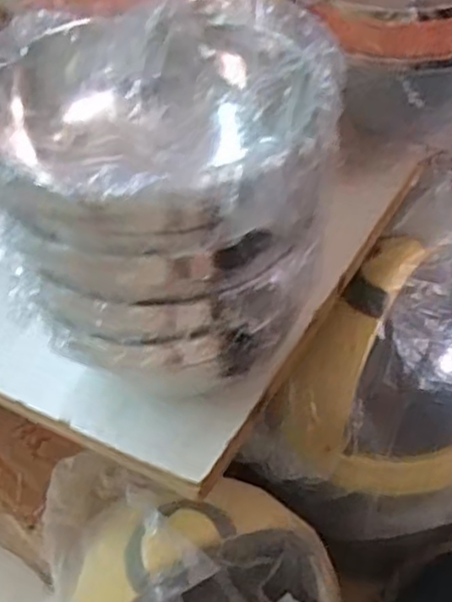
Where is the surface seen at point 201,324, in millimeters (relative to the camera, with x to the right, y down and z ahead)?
(-11, 12, 302)

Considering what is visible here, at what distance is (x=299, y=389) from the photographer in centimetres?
54.8

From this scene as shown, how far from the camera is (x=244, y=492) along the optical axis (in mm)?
535

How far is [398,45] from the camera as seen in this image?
1.464 ft

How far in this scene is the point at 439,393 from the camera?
536 mm

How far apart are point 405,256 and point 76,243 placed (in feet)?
1.128

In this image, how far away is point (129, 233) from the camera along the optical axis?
258 millimetres

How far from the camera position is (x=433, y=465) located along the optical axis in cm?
57.4

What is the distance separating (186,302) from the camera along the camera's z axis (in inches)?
11.43

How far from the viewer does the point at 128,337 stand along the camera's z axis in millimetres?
302

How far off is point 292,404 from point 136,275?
311 mm

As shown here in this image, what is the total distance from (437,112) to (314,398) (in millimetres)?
229

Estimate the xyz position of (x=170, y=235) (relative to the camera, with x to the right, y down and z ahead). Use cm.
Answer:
(-2.1, -2.3, 26.1)

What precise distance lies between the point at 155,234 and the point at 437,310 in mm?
341

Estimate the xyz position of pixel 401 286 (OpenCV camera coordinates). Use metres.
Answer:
(0.137, -0.009, 0.531)

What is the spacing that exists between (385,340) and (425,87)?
183 mm

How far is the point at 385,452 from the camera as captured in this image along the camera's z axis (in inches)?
22.39

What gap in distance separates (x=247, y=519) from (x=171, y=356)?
0.233m
